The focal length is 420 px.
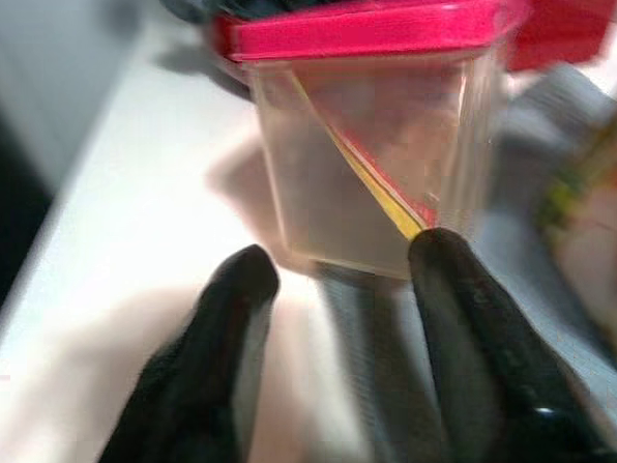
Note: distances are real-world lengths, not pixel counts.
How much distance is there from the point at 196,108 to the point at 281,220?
151mm

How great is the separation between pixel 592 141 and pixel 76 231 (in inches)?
8.01

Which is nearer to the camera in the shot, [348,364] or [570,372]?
[570,372]

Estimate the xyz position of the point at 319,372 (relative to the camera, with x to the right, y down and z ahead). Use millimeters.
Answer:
(3, 40, 121)

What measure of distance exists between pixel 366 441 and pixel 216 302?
0.058 metres

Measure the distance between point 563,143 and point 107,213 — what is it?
0.692 ft

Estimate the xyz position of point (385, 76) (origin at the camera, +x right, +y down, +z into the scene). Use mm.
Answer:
(20, -40, 109)

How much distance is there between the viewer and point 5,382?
13.3 cm

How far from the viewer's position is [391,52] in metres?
0.104

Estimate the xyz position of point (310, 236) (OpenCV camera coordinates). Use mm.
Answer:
(0, 2, 144)

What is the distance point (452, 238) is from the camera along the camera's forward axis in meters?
0.093

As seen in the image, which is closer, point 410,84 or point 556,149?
point 410,84

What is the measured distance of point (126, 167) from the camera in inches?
8.80

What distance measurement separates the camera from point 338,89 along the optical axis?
4.55 inches

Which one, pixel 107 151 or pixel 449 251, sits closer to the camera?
pixel 449 251

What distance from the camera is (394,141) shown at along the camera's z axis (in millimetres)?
117

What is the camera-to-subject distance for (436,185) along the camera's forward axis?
0.392 ft

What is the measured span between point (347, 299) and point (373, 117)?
2.25 inches

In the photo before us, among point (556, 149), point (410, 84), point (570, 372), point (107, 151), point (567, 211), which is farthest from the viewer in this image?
point (107, 151)

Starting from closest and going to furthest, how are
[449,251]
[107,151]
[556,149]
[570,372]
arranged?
[570,372]
[449,251]
[556,149]
[107,151]

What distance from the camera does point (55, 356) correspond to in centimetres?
13.8

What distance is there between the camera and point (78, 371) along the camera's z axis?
0.133 meters

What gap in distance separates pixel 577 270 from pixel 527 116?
105 mm
